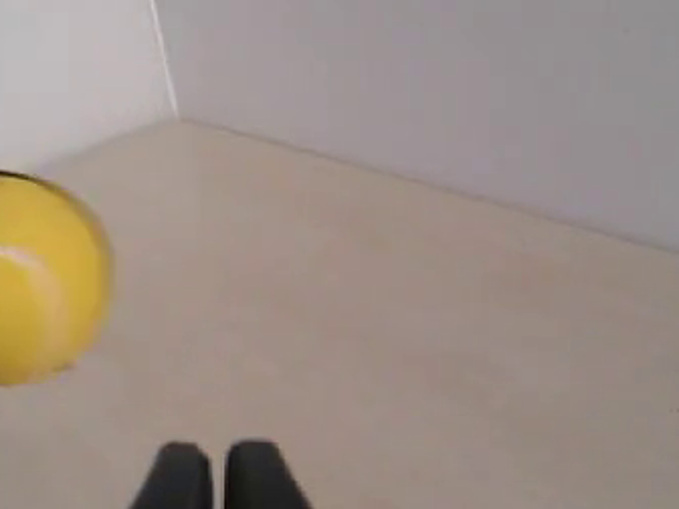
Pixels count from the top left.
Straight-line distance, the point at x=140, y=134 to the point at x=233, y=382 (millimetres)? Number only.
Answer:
594
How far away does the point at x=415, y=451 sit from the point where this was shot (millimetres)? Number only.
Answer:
502
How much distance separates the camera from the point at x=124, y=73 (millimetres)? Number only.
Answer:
1018
